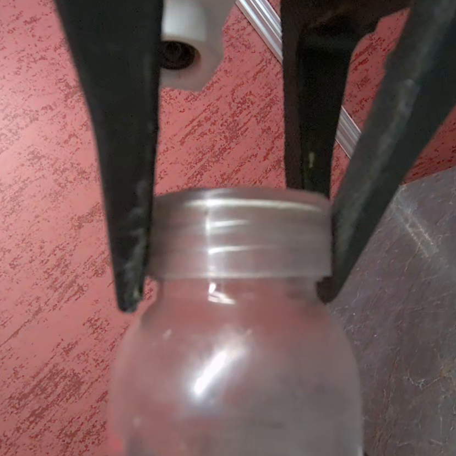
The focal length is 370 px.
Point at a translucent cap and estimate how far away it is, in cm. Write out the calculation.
Position in the image: (232, 232)
Edges: (239, 188), (239, 277)
Span in the image = 277 - 188 = 89 px
True span ~ 1.4 cm
Distance from the camera = focal length * true span / span in the image = 370 * 1.4 / 89 = 5.8 cm
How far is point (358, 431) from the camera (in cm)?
6.9
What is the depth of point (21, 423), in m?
0.456
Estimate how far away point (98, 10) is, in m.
0.043
